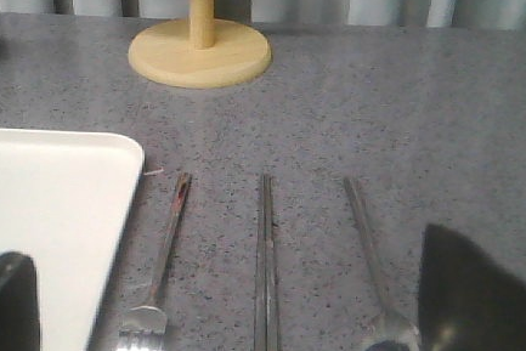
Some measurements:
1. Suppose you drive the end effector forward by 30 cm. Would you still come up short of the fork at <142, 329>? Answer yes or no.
No.
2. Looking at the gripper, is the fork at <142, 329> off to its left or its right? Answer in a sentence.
For alignment with the fork at <142, 329>, the direction of travel is left.
